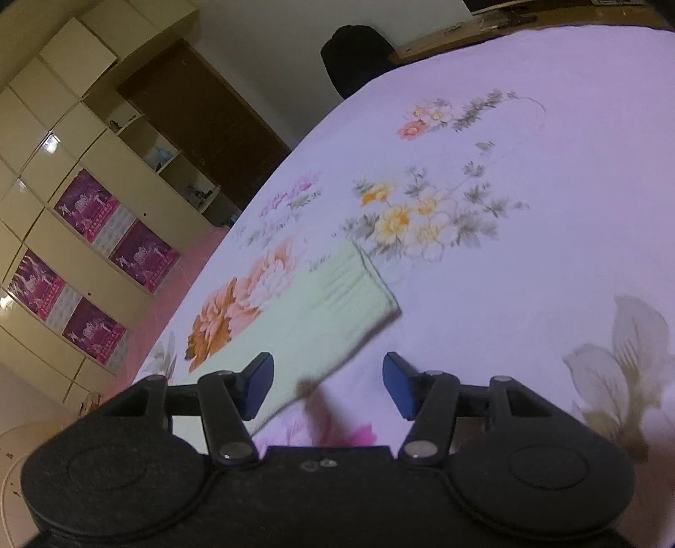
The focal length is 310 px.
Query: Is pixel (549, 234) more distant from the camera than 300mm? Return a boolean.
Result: false
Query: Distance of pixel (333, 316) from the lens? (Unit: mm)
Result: 195mm from the camera.
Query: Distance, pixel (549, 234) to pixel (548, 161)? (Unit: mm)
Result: Estimated: 57mm.
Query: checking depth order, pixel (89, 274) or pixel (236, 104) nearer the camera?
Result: Pixel (89, 274) is in front.
